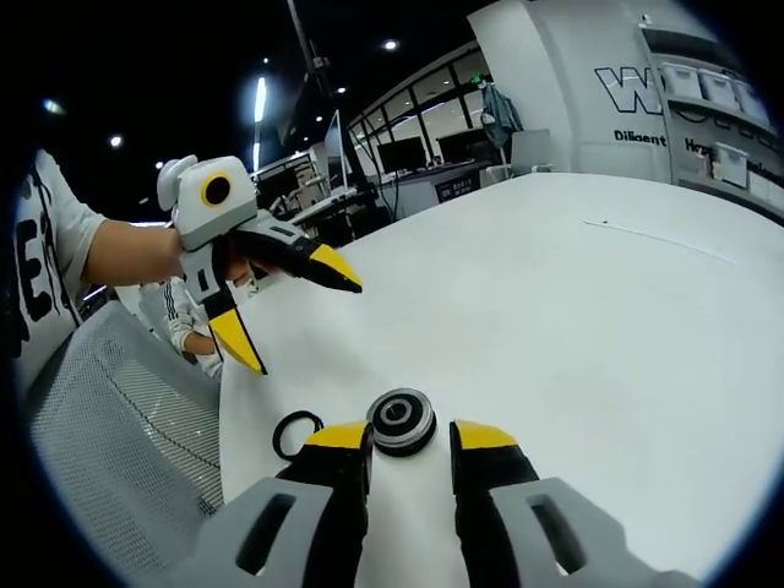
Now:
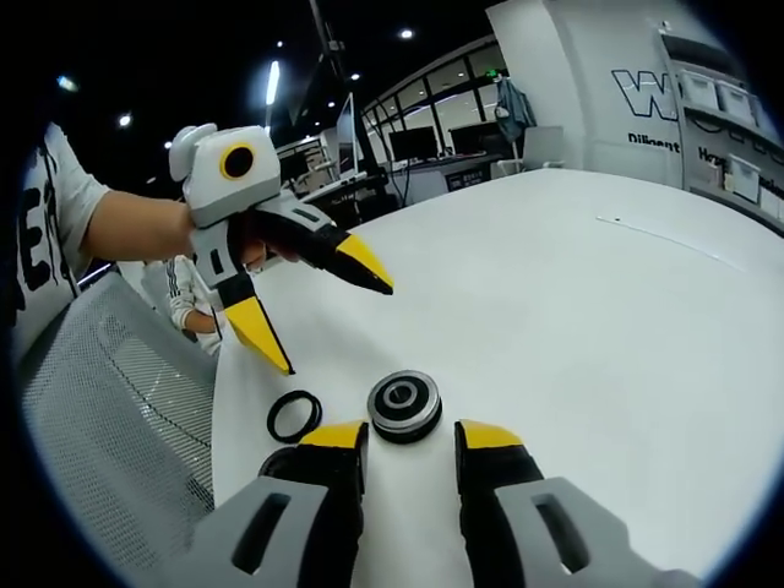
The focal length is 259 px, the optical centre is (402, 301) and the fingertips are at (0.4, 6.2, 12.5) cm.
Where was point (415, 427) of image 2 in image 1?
[411, 441]
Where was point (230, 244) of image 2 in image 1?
[215, 263]
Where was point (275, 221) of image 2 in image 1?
[255, 239]
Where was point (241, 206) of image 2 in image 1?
[223, 229]
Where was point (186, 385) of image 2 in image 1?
[187, 406]
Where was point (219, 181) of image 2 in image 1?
[202, 209]
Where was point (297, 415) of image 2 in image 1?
[301, 434]
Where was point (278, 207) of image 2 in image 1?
[256, 226]
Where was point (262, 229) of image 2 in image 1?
[245, 248]
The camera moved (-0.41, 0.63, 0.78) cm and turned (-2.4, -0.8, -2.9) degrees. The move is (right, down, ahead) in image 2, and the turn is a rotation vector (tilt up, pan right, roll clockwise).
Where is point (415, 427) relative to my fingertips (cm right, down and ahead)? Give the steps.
In image 1: (411, 441)
Lens distortion: small
Corrected for the turn = (411, 441) rotated by (2.4, 0.8, 2.9) degrees = (408, 428)
Disparity in x = 408 - 415 = -7 px, too small to triangulate
Depth ≈ 12.4 cm
Right of the camera ≈ 0.7 cm
Down from the camera ≈ 6.6 cm
Offset = (right, down, depth) - fingertips = (0.7, 6.6, 12.4) - (0.4, 6.2, 12.5) = (0.3, 0.4, -0.1) cm
Between the fingers? yes
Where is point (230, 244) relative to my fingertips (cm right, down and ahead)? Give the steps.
In image 1: (215, 263)
Lens distortion: too large to triangulate
Depth ≈ 15.2 cm
Right of the camera ≈ -12.2 cm
Down from the camera ≈ -4.0 cm
Offset = (right, down, depth) - fingertips = (-12.2, -4.0, 15.2) - (0.4, 6.2, 12.5) = (-12.6, -10.2, 2.7) cm
Between the fingers? no
